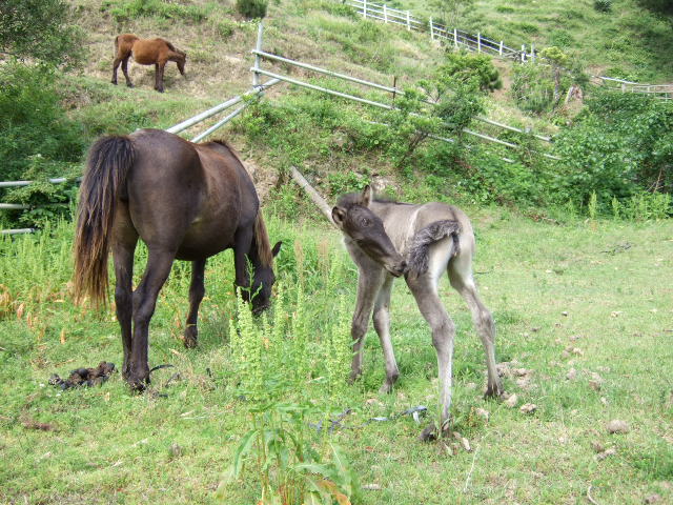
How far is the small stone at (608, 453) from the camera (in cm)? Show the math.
Endpoints: (596, 457), (616, 449)
Actual size: about 13.3 cm
Size in pixels = sqrt((616 - 596)^2 + (457 - 449)^2) = 22 px
Focal length: about 620 px
Distance from the camera = focal length * actual size / size in pixels = 620 * 13.3 / 22 = 374.8 cm
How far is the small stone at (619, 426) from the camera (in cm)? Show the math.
Endpoints: (606, 427), (629, 427)
Actual size: about 15.5 cm
Size in pixels = 629 - 606 = 23 px
Distance from the camera = focal length * actual size / size in pixels = 620 * 15.5 / 23 = 417.8 cm
